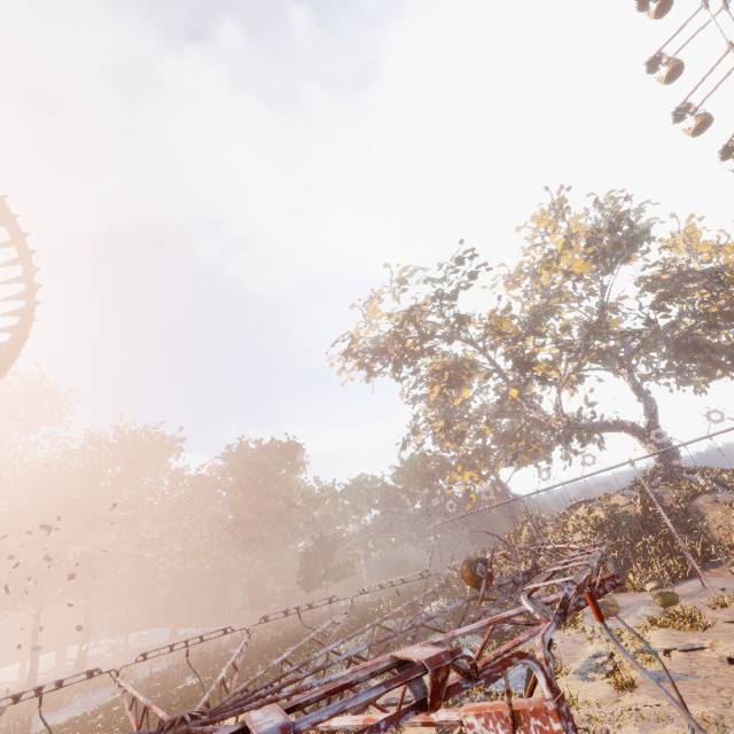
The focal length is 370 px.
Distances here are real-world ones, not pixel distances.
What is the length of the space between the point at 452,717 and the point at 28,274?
69.5 ft

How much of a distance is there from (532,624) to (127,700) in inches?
295

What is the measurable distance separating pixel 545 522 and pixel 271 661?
24676mm

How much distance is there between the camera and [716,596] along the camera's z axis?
47.1 ft

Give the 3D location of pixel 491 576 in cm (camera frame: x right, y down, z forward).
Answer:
(179, 300, 527)

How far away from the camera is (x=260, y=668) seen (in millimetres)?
23984

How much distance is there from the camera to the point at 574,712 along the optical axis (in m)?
9.16

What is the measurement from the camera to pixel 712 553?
2012cm

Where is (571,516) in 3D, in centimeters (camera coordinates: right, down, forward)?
(1680, 1229, 3012)

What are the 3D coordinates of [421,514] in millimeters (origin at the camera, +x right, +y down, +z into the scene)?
(7988, 21609, 53812)

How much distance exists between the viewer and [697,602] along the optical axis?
53.9 feet

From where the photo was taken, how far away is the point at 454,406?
1286 inches

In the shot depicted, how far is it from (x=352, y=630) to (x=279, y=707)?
2871 centimetres

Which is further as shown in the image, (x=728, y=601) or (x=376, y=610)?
(x=376, y=610)

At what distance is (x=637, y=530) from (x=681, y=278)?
3865cm

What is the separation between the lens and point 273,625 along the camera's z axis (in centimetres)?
4681

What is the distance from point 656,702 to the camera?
9.23 m

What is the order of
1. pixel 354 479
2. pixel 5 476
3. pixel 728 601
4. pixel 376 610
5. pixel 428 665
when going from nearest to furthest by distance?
1. pixel 428 665
2. pixel 728 601
3. pixel 376 610
4. pixel 5 476
5. pixel 354 479

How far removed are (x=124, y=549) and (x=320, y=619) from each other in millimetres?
42650

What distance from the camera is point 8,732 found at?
25.2 meters

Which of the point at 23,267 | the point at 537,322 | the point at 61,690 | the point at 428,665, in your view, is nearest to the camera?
the point at 428,665

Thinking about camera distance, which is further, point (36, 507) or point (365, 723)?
point (36, 507)

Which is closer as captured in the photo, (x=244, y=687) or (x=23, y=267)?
(x=244, y=687)
